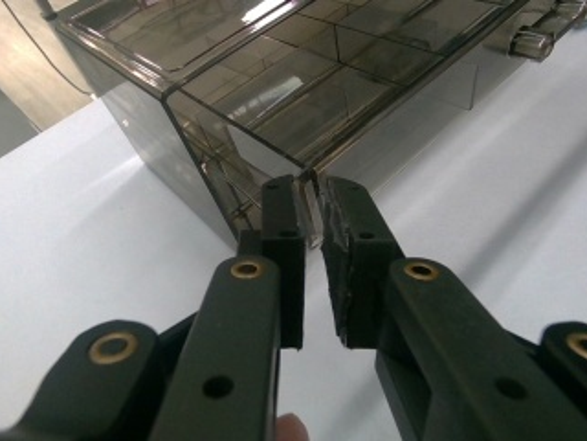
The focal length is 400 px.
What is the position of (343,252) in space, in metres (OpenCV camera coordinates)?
(0.011, 0.007, 0.086)

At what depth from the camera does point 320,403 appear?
15.8cm

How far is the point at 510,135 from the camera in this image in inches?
8.92

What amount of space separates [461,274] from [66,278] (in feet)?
0.705

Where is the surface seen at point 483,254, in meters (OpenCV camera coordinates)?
(0.087, 0.016, 0.185)

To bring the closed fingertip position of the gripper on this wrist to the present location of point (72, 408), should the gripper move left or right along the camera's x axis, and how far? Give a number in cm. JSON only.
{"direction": "left", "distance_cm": 3.6}

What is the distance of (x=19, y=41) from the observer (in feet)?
7.855

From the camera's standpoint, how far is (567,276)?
17.0cm

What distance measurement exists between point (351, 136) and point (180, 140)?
0.251 feet

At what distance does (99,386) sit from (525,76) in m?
0.291

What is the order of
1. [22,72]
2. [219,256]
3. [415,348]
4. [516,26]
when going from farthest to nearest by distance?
[22,72] > [219,256] > [516,26] > [415,348]

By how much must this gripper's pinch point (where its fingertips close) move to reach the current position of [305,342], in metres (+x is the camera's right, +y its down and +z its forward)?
(-0.002, 0.047, 0.063)

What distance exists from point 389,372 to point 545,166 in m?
0.181

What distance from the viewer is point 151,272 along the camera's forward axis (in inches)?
8.64

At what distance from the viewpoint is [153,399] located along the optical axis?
0.060 meters

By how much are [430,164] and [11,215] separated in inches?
11.31

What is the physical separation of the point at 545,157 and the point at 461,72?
12.6 centimetres

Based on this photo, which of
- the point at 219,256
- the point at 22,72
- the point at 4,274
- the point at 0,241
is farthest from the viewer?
the point at 22,72

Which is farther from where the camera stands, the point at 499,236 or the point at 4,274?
the point at 4,274

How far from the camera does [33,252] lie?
250mm

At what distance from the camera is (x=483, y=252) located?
18.5 centimetres

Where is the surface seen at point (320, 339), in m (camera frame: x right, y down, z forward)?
(0.012, 0.052, 0.175)

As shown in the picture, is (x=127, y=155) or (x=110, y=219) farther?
(x=127, y=155)

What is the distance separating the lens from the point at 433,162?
0.226 metres

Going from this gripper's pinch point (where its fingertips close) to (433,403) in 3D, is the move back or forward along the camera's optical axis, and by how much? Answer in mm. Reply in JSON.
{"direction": "back", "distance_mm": 53}

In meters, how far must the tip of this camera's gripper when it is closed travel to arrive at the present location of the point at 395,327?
0.041

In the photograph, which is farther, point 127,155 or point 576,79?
point 127,155
